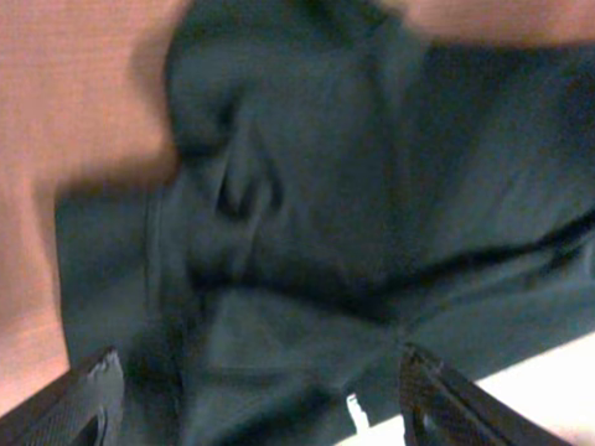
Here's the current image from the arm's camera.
**Which one is more distant from the lens: the point at (456, 402) or the point at (428, 212)?**
The point at (428, 212)

**Tell me the distance from the viewpoint to the point at (408, 311).**
Around 339 mm

**am i right that the point at (151, 240) is further from camera than the point at (370, 119)
(yes/no)**
No

**The point at (115, 285) — depth?**
Around 253 mm

**Between the point at (408, 311) and the point at (151, 240), how far is it?**
Around 212 mm

